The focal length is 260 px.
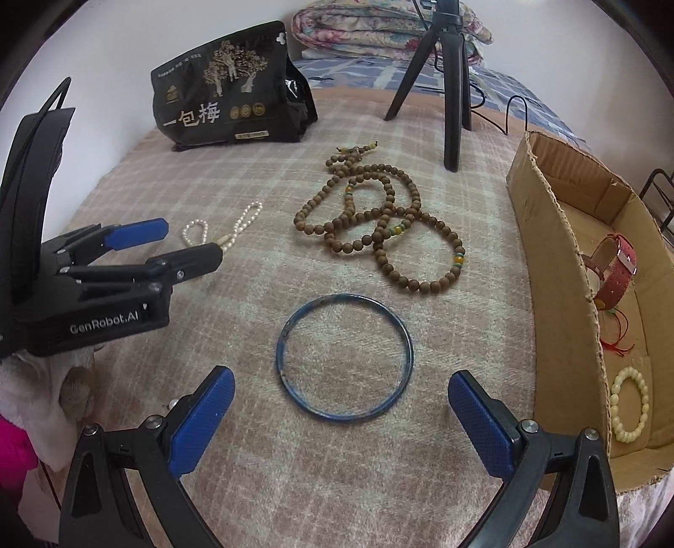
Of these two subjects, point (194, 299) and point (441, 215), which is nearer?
point (194, 299)

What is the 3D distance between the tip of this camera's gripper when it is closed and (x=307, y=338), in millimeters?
23

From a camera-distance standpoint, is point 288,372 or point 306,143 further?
point 306,143

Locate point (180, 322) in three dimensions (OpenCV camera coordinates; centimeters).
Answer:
(-10.5, 1.9, 14.8)

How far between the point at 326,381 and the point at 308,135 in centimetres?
26.5

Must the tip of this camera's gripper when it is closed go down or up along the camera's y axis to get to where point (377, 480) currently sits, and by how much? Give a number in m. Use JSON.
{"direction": "down", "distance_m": 0.051}

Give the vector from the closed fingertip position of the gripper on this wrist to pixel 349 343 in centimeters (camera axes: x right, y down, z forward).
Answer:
(0.4, -1.0, 0.5)

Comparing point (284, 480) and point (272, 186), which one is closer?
point (284, 480)

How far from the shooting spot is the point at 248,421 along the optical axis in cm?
11.6

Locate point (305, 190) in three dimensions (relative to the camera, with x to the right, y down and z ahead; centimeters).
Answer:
(-2.8, -8.5, 20.2)

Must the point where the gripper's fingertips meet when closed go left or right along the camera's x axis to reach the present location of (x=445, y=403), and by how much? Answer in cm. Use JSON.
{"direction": "right", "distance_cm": 5.2}

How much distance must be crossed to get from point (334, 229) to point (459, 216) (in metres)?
0.097

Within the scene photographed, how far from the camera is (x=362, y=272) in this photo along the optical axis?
6.14 inches

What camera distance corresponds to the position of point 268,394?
0.404 ft

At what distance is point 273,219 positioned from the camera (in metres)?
0.186

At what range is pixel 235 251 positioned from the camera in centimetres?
17.4

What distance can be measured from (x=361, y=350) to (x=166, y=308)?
0.317 ft

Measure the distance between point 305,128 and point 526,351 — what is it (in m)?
0.311

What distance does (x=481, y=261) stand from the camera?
0.154 meters

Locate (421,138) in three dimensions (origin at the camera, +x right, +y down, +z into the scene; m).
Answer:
(0.094, -0.174, 0.246)

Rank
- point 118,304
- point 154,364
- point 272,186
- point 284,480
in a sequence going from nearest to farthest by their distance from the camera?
point 118,304 < point 284,480 < point 154,364 < point 272,186

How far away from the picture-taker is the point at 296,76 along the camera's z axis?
8.09 inches

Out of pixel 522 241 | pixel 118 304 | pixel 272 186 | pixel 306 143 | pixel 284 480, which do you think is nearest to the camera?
pixel 118 304

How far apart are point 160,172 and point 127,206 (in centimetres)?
6.7

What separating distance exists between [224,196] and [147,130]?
18.11 inches

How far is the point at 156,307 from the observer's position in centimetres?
9.0

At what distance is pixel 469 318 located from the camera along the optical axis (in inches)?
5.31
